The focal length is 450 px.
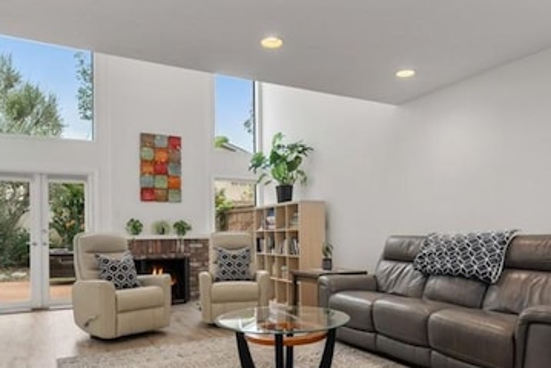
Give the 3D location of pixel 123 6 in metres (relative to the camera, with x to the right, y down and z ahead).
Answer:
(-0.89, -1.03, 2.78)

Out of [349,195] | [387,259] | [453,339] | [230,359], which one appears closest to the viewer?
[453,339]

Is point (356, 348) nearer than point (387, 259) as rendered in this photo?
Yes

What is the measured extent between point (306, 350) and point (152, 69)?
4953mm

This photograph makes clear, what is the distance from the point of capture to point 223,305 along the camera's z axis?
4.71 metres

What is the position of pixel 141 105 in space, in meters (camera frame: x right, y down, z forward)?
(-1.98, -1.15, 6.88)

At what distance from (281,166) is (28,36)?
12.1 ft

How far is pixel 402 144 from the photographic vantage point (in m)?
4.86

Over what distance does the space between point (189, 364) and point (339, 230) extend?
2.86 m

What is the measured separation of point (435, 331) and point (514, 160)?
5.48 feet

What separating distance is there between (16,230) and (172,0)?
4.68 meters

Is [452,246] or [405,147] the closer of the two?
[452,246]

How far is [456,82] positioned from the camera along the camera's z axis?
4241mm

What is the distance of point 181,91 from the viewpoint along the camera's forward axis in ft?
23.6

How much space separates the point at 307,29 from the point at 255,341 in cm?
206

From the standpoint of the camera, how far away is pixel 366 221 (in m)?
5.26

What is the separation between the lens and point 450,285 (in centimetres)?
357

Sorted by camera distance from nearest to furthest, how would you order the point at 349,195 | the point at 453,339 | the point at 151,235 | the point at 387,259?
the point at 453,339 < the point at 387,259 < the point at 349,195 < the point at 151,235

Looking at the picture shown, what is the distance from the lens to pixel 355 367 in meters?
3.21

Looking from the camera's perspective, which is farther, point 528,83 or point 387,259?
point 387,259

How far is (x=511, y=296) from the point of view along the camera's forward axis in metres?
3.13

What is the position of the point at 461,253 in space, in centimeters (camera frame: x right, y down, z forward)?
(150, 57, 358)

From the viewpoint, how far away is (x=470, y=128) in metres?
4.11
